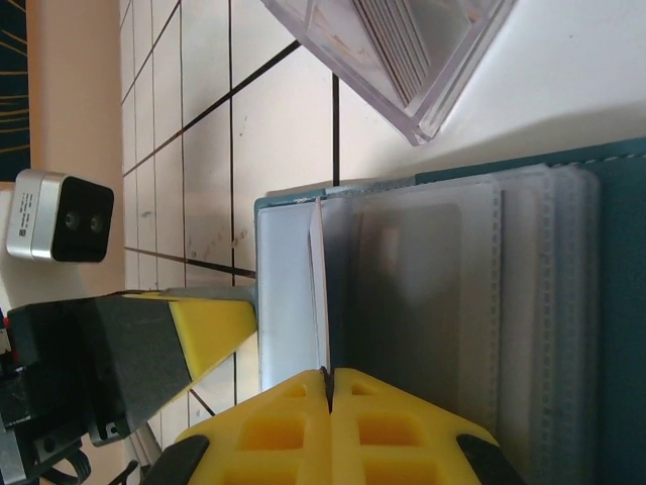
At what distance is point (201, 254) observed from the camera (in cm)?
27.8

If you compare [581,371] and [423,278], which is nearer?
[581,371]

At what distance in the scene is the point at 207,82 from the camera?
0.846ft

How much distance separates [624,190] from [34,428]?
210 millimetres

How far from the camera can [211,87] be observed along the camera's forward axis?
0.251 metres

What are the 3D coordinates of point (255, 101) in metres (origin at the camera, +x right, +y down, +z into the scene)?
(-0.033, -0.072, 0.199)

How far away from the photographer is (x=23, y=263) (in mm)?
189

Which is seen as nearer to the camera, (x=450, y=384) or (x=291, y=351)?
(x=450, y=384)

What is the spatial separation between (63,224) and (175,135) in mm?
165

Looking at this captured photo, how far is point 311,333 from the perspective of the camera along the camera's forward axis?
0.145 metres

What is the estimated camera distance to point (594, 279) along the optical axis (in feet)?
0.244

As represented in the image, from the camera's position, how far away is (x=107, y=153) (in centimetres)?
61.2

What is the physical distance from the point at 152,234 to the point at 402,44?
0.374 metres

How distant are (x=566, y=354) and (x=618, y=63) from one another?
2.17 inches

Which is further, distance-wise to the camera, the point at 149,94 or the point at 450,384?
the point at 149,94

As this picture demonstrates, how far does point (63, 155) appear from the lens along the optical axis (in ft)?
1.918

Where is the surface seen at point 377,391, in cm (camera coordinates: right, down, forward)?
(1.1, 2.8, 7.8)
